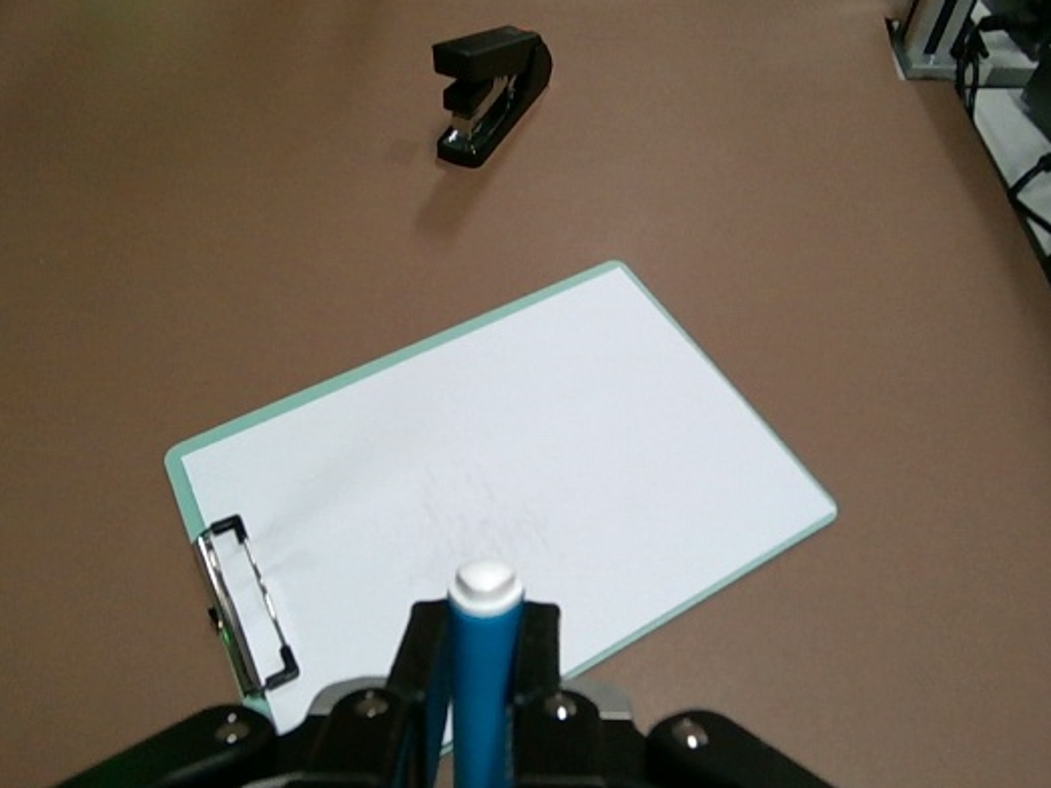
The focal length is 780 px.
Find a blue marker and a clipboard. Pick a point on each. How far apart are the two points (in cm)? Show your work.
Blue marker: at (484, 594), depth ≈ 14.2 cm
Clipboard: at (560, 438), depth ≈ 44.4 cm
Gap across the image ≈ 2.2 cm
Depth gap = 44.4 - 14.2 = 30.2 cm
Distance = √(gap across the image² + depth gap²) = √(2.2² + 30.2²) = 30.3 cm
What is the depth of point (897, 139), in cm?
61.5
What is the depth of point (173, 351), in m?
0.48
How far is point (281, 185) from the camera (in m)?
0.58
